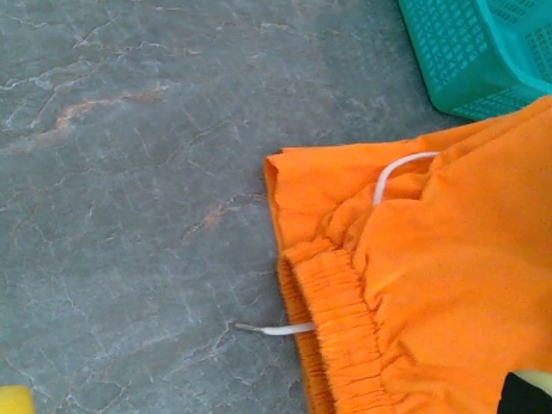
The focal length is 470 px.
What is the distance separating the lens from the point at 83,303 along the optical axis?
25.7 cm

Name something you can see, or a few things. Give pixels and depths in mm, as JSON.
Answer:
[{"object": "waistband", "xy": [355, 389], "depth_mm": 288}]

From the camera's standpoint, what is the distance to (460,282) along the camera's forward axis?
32.3 centimetres

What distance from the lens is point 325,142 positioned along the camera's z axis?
0.420 meters

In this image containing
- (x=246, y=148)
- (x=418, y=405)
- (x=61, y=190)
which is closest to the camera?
(x=61, y=190)

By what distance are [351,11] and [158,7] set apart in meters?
0.242

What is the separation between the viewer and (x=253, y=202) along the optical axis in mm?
351

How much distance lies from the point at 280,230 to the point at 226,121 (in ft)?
0.311

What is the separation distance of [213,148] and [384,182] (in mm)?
133

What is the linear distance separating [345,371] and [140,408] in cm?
12.3

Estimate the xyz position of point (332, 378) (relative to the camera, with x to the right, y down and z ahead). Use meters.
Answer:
(0.034, 0.106, 0.287)

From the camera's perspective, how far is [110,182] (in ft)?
0.964

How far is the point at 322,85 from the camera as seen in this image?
1.473ft

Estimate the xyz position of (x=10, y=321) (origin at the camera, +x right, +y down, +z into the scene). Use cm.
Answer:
(-13.7, 5.9, 23.4)

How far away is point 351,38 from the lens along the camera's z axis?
0.507 meters

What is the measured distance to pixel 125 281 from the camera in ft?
0.901

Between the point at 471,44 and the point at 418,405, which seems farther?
the point at 471,44

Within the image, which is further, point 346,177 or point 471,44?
point 471,44
